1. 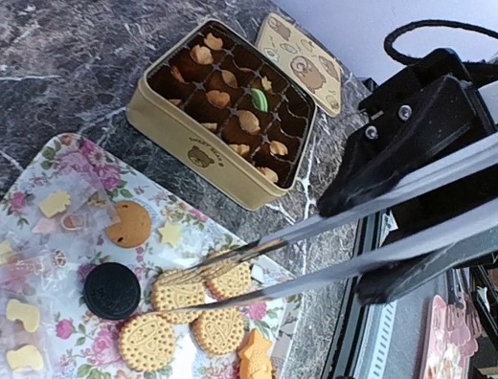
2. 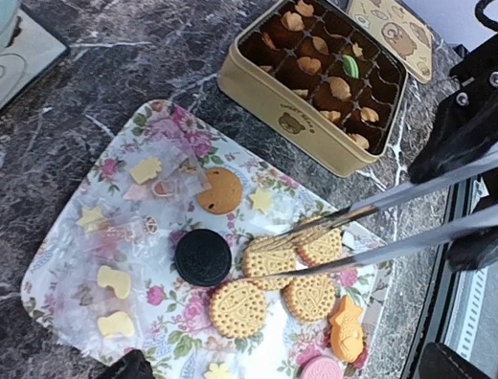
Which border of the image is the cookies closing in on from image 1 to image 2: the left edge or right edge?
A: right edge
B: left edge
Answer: A: right edge
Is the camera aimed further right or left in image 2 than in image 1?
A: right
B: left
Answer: B: left
